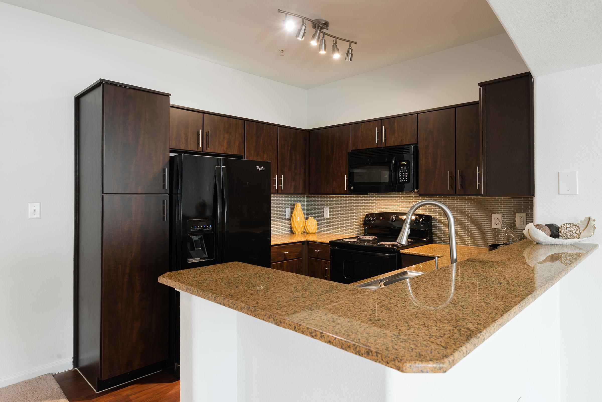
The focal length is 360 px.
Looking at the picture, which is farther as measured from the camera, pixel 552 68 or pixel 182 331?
pixel 552 68

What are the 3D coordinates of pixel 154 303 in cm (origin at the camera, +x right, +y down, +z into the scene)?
(-108, 75, 265)

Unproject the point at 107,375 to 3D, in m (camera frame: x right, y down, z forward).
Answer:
(-1.30, 1.17, 2.43)

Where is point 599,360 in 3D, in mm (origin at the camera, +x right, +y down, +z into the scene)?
(1385, 741, 1677)

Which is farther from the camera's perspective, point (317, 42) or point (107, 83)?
point (317, 42)

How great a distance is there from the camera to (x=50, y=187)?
8.74 feet

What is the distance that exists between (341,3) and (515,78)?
1227 mm

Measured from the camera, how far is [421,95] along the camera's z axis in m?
3.50

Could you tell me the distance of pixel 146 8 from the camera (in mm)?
2543

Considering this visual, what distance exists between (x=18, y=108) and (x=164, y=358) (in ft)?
6.78

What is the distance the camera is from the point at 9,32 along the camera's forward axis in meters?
2.49

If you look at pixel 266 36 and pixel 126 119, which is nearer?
pixel 126 119

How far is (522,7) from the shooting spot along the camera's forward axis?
55.8 inches

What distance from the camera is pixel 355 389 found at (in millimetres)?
781

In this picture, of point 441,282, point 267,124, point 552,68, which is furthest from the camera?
point 267,124

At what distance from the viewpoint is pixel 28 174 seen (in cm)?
257

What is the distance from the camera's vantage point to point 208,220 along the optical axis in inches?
110

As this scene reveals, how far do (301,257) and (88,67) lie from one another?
2539 millimetres

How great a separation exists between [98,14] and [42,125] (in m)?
0.90

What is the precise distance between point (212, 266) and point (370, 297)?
2.14 feet

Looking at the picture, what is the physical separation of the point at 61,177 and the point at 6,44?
948 millimetres

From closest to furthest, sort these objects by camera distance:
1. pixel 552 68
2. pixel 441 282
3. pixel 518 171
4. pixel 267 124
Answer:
pixel 441 282, pixel 552 68, pixel 518 171, pixel 267 124

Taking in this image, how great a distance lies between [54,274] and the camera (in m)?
2.69
